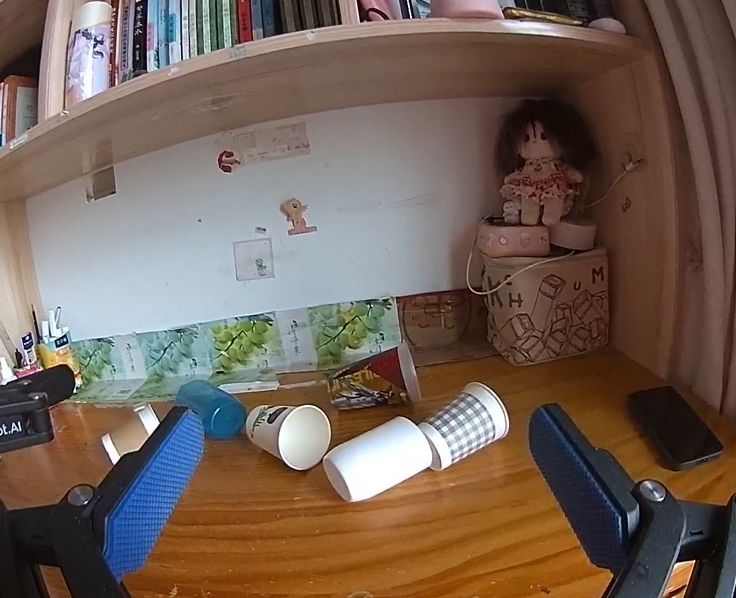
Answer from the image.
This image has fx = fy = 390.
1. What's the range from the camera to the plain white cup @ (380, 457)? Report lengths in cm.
About 33.9 centimeters.
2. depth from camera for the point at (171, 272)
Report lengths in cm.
About 66.7 centimeters.
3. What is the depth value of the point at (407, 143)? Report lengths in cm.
About 62.8 centimeters.
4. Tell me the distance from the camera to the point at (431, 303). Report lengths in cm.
About 69.2 centimeters.
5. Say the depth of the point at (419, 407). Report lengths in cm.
About 50.6 centimeters.
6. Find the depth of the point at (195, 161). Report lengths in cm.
About 62.3 centimeters.
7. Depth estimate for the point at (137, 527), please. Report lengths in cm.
About 6.7 centimeters.
